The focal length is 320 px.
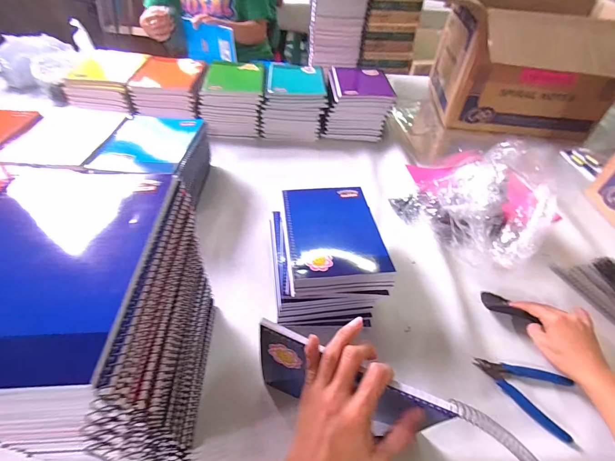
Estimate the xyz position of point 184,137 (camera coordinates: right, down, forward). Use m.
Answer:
(-0.286, -0.218, 0.743)

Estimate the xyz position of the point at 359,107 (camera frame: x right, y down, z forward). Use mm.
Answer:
(131, -312, 810)

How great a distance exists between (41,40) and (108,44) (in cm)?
49.2

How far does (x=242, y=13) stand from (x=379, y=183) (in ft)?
3.13

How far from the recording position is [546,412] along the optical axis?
404 millimetres

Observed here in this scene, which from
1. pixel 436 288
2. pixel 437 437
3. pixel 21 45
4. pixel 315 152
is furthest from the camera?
pixel 21 45

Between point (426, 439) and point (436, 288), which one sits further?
point (436, 288)

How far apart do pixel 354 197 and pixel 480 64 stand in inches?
20.97

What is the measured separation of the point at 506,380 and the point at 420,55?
2074 mm

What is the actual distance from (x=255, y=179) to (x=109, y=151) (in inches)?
11.18

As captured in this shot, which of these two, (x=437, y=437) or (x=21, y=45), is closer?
(x=437, y=437)

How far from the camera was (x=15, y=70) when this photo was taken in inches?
36.06

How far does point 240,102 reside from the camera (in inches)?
32.09

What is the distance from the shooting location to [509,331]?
486 millimetres

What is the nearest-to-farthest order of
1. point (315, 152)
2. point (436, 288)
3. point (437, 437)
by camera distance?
1. point (437, 437)
2. point (436, 288)
3. point (315, 152)

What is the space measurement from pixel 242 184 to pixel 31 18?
1.68 m

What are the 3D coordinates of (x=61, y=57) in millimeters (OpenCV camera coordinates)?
(-708, -498, 917)

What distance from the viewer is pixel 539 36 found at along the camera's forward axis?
0.70 m

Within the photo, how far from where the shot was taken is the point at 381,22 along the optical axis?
1558 mm

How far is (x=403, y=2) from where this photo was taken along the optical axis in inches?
58.54

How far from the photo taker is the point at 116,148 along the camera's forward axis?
0.60 m

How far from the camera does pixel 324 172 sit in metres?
0.77

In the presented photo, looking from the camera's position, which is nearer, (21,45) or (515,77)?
(515,77)
